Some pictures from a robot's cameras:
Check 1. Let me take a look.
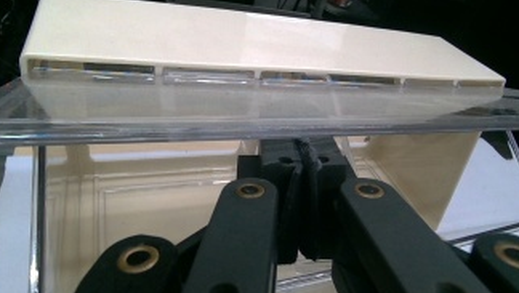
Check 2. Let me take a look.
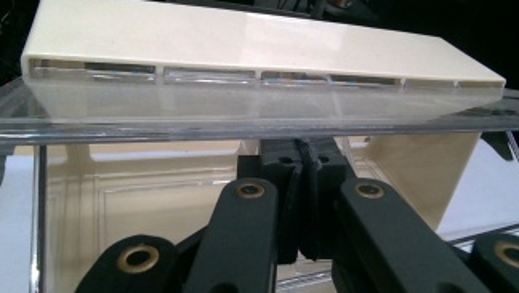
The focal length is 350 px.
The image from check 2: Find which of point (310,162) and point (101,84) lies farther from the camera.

point (101,84)

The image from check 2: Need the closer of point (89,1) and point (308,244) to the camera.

point (308,244)

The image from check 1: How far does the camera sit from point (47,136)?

7.1 centimetres

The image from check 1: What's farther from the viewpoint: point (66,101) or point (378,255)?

point (66,101)

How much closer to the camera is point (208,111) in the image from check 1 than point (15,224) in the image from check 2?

23.5 centimetres

